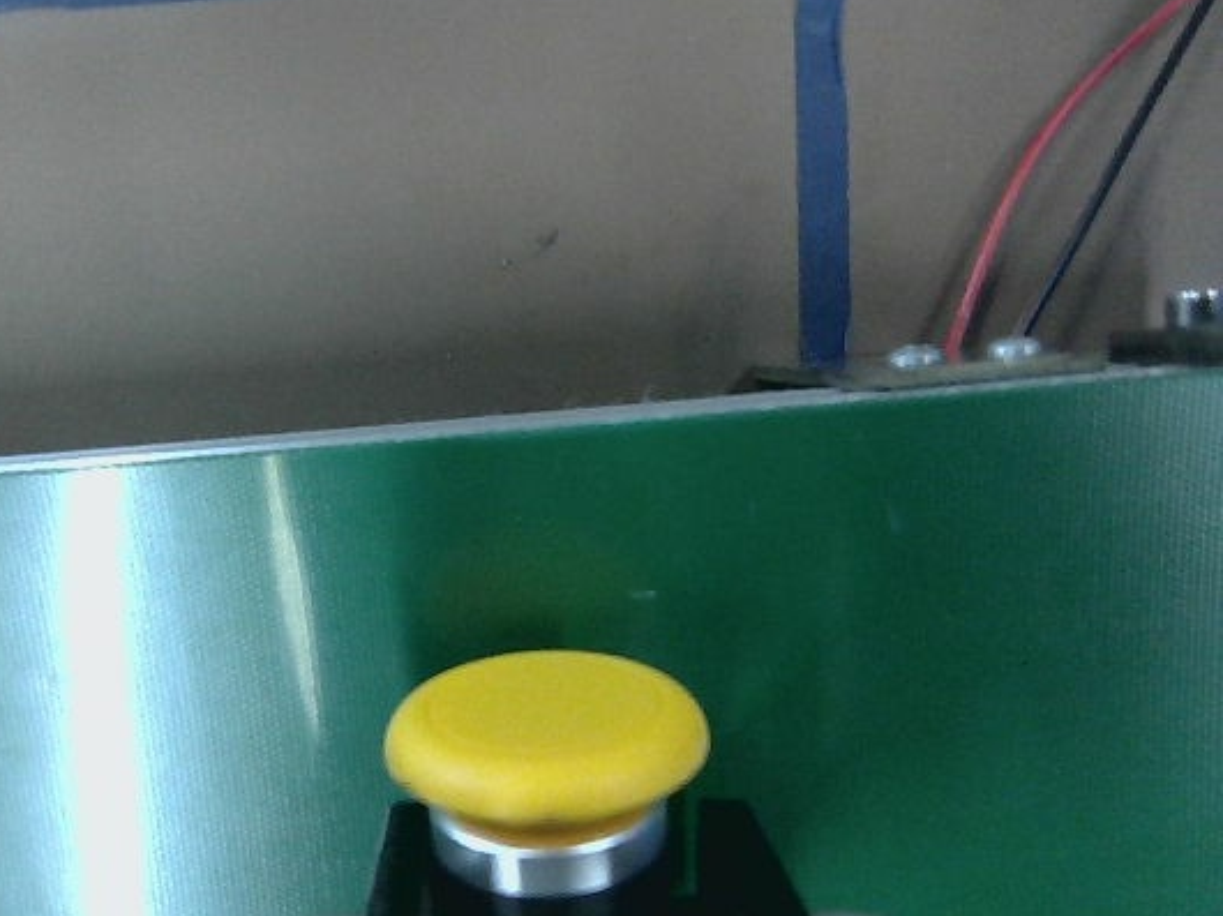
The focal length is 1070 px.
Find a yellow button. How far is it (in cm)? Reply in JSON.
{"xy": [548, 746], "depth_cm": 13.5}
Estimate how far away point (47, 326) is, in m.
0.226
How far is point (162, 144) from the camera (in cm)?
22.0
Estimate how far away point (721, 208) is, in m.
0.218
